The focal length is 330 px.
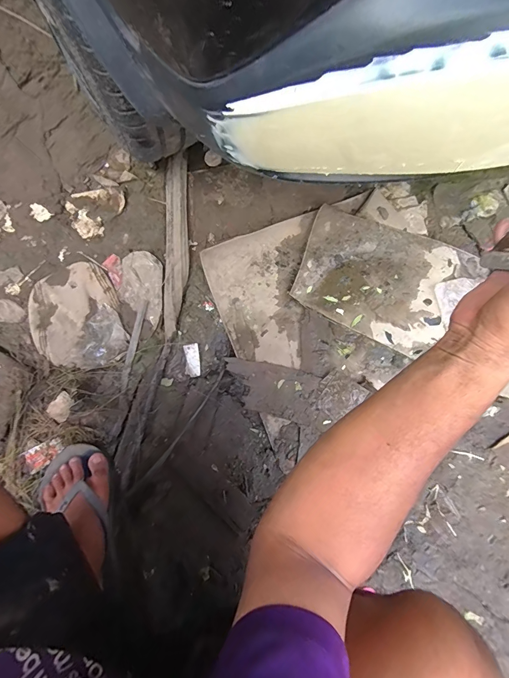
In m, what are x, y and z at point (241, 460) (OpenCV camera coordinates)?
(-0.026, 0.237, 0.650)

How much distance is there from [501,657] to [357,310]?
636mm

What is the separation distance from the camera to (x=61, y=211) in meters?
0.717

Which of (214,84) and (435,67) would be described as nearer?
(435,67)

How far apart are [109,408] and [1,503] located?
295 mm

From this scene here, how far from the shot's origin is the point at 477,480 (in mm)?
626

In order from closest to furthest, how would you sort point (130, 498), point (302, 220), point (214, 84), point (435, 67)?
point (435, 67)
point (214, 84)
point (130, 498)
point (302, 220)

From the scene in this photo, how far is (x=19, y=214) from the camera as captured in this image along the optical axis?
708 millimetres

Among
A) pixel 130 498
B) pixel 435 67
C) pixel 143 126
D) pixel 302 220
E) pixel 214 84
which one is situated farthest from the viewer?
pixel 302 220

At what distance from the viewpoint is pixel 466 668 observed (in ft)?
0.788

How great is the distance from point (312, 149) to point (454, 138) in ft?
0.316

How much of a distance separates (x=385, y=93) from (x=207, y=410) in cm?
57.5

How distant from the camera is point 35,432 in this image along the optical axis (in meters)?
0.618

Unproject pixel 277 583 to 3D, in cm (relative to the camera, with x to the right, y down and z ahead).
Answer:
(1.8, 19.0, 25.9)

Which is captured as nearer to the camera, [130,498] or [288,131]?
[288,131]

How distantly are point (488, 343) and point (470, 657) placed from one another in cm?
23.3

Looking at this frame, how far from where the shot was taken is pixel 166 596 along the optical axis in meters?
0.569

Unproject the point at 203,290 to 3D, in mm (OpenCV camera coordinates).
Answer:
(-108, -104, 711)

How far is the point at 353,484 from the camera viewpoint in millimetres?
283

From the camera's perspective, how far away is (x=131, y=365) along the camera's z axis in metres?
0.673

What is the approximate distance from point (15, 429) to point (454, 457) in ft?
2.709

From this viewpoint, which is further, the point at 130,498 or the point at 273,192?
the point at 273,192

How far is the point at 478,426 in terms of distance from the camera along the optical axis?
0.640 m
